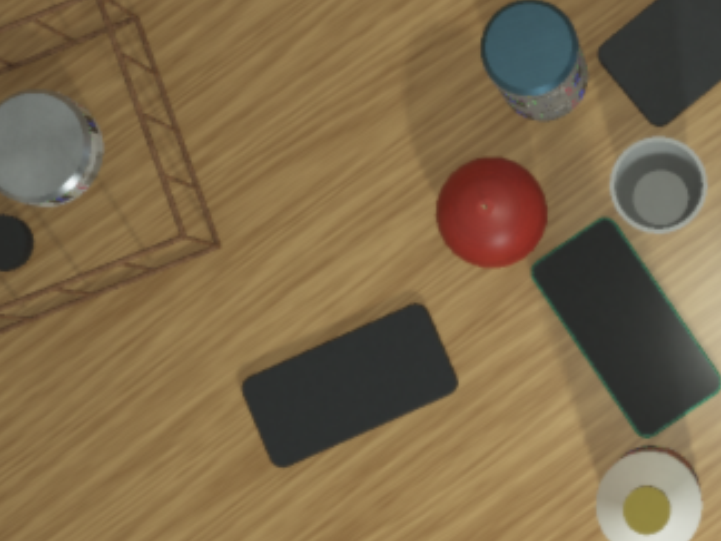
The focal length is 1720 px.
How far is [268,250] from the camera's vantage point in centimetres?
128.8

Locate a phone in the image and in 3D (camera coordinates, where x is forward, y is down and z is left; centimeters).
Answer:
[350, 386], at (126.2, 8.4, 0.7)

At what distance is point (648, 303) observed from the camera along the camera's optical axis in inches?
48.19

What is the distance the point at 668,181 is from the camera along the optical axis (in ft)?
4.038

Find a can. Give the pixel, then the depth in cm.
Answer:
[41,148], 128.9 cm

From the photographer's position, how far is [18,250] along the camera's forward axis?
1308 mm

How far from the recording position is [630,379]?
4.013ft

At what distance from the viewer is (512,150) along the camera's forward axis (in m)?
1.258
